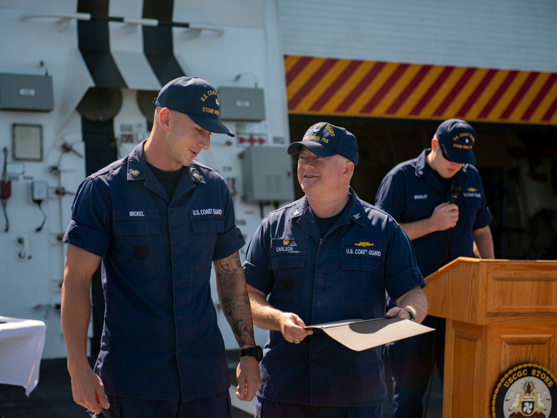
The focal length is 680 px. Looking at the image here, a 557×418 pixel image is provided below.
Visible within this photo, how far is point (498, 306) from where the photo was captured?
334 centimetres

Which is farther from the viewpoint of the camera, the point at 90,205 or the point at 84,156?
the point at 84,156

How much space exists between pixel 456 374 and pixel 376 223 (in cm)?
117

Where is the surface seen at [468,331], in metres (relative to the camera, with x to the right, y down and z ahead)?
(0.98, 0.63, 3.53)

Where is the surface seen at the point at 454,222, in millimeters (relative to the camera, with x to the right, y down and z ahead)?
(1060, 83, 4131)

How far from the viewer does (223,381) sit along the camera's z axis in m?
2.62

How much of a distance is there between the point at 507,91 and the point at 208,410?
7.15 meters

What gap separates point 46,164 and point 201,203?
14.2 ft

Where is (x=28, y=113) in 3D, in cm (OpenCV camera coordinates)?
(-238, -91, 646)

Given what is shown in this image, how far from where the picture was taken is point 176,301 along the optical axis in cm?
251

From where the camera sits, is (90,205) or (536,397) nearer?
(90,205)

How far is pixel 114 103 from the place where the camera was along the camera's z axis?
6791 millimetres

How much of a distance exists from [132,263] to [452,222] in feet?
7.46

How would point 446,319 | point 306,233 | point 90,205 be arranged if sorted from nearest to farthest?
point 90,205 < point 306,233 < point 446,319

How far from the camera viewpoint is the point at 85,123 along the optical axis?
6.66 metres

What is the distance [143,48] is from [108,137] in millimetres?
979

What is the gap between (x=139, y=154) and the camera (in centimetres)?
262

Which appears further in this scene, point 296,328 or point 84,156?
point 84,156

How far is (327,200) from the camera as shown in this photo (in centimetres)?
297

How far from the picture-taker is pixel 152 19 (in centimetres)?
691

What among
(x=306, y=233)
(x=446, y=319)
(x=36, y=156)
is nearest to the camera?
(x=306, y=233)

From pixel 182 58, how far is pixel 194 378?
502 cm

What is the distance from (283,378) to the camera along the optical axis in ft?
9.28
